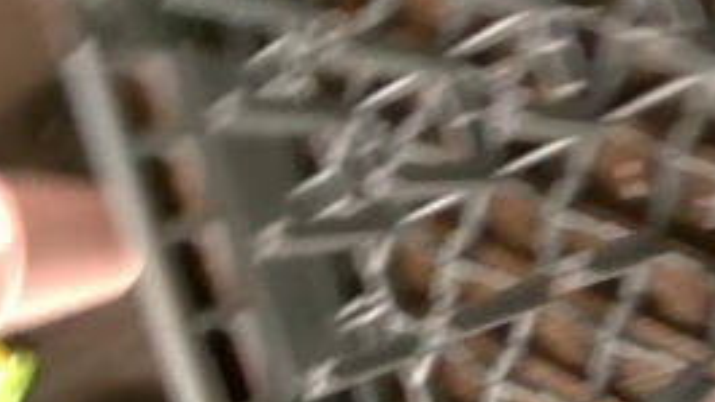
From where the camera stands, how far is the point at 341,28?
16.06 inches

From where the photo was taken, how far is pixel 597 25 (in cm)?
32.9

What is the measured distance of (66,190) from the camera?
47.5cm

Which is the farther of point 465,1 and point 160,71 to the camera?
point 160,71

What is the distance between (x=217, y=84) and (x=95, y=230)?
0.346 feet

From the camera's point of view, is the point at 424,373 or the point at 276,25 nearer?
the point at 424,373

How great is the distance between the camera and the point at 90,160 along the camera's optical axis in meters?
0.524

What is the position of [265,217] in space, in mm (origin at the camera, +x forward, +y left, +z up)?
(406, 38, -7)

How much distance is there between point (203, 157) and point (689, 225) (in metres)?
0.207

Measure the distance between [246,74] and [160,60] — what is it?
0.149 feet

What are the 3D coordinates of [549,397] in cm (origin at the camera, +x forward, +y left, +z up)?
(35.7, -7.9, -8.1)

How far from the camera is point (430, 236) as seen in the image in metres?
0.386

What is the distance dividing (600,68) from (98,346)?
1.089ft

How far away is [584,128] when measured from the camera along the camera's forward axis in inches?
13.15

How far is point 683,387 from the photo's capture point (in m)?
0.324

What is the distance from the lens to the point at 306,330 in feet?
1.301

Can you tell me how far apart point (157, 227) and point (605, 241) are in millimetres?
177

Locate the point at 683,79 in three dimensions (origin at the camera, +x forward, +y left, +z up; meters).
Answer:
(0.309, -0.121, 0.045)

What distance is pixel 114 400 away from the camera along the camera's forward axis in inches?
20.57

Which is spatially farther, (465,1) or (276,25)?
(276,25)

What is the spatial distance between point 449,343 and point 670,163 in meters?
0.126
